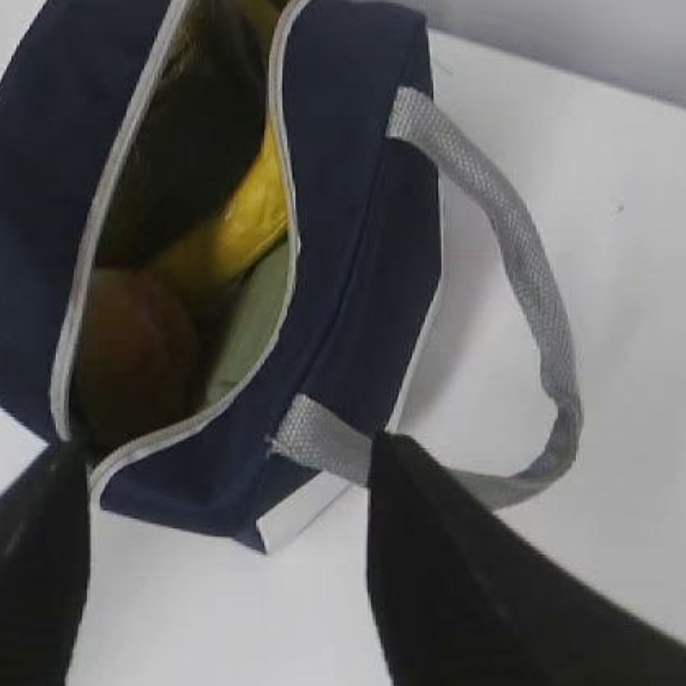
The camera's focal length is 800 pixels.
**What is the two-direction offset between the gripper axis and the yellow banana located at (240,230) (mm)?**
Shift 14 millimeters right and 60 millimeters down.

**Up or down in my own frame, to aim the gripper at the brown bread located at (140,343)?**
You'd move down.

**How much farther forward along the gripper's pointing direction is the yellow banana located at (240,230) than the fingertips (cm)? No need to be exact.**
31 centimeters ahead.

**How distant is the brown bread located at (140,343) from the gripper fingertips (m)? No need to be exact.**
It measures 0.29 meters.

